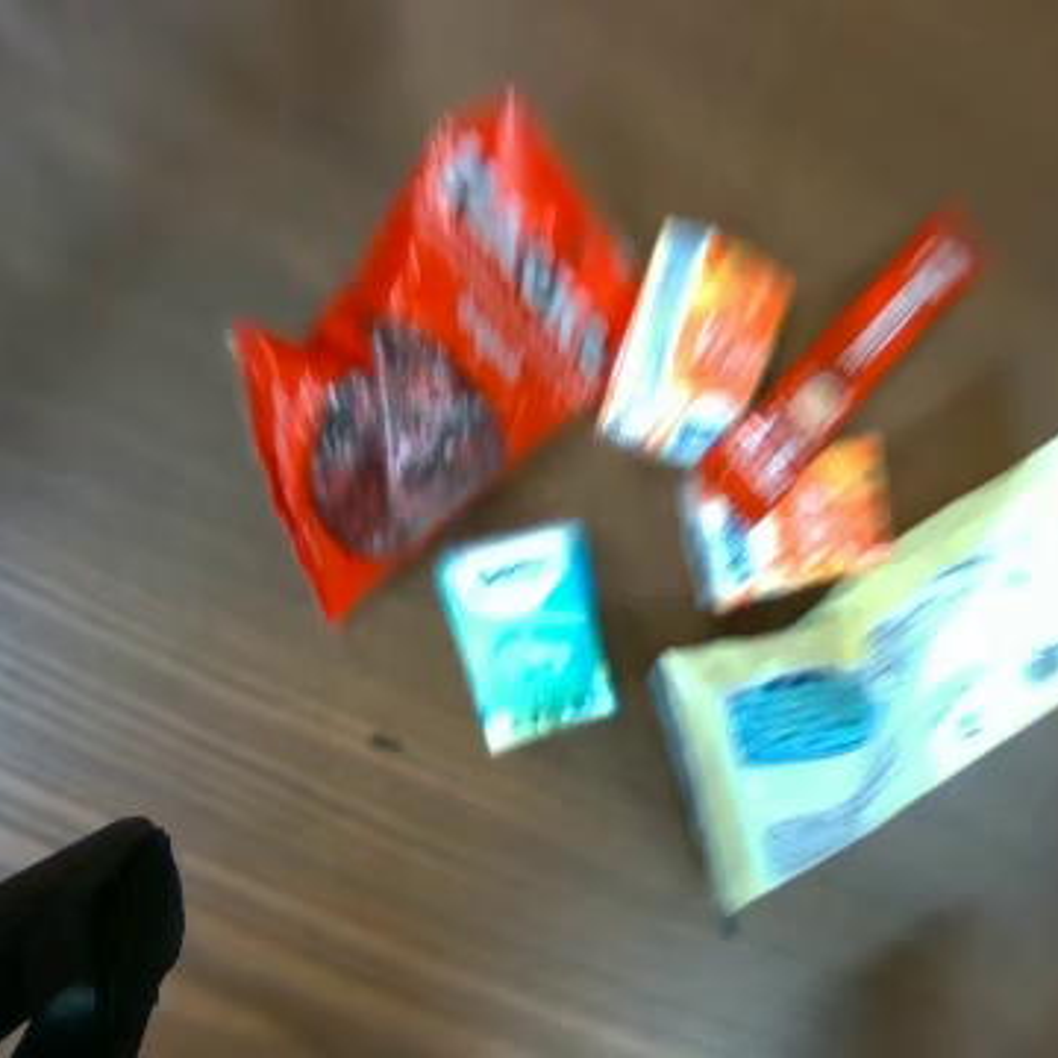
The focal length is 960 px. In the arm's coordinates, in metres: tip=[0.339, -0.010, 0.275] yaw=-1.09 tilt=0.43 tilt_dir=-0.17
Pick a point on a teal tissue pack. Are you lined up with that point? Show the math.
Teal tissue pack: at (515, 577)
Going straight down, the gripper lands at: (455, 534)
Error right in the image ~ 0.019 m
Error up in the image ~ -0.013 m
Image right, in the arm's axes = (cos(yaw), sin(yaw)) = (cos(-1.09), sin(-1.09)) = (0.462, -0.887)
Image up, in the arm's axes = (-sin(yaw), cos(yaw)) = (0.887, 0.462)
Move = error right * image right + error up * image up = 0.019 * (0.462, -0.887) + (-0.013) * (0.887, 0.462) = (-0.003, -0.023) m
Goal = tip + move = (0.339, -0.010) + (-0.003, -0.023) = (0.336, -0.033) m
Length of the move = sqrt((-0.003)**2 + (-0.023)**2) = 0.023 m
Lined up (within 0.02 m)? 0.023 >= 0.02, so no
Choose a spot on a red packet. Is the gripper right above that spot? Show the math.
Red packet: at (756, 459)
Going straight down, the gripper lands at: (455, 534)
Error right in the image ~ 0.108 m
Error up in the image ~ 0.029 m
Image right, in the arm's axes = (cos(yaw), sin(yaw)) = (cos(-1.09), sin(-1.09)) = (0.462, -0.887)
Image up, in the arm's axes = (-sin(yaw), cos(yaw)) = (0.887, 0.462)
Move = error right * image right + error up * image up = 0.108 * (0.462, -0.887) + 0.029 * (0.887, 0.462) = (0.076, -0.082) m
Goal = tip + move = (0.339, -0.010) + (0.076, -0.082) = (0.415, -0.092) m
Length of the move = sqrt(0.076**2 + (-0.082)**2) = 0.112 m
Lined up (within 0.02 m)? 0.112 >= 0.02, so no
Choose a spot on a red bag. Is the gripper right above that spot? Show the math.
Red bag: at (451, 365)
Going straight down, the gripper lands at: (455, 534)
Error right in the image ~ -0.005 m
Error up in the image ~ 0.060 m
Image right, in the arm's axes = (cos(yaw), sin(yaw)) = (cos(-1.09), sin(-1.09)) = (0.462, -0.887)
Image up, in the arm's axes = (-sin(yaw), cos(yaw)) = (0.887, 0.462)
Move = error right * image right + error up * image up = -0.005 * (0.462, -0.887) + 0.060 * (0.887, 0.462) = (0.051, 0.032) m
Goal = tip + move = (0.339, -0.010) + (0.051, 0.032) = (0.390, 0.022) m
Length of the move = sqrt(0.051**2 + 0.032**2) = 0.060 m
Lined up (within 0.02 m)? 0.060 >= 0.02, so no
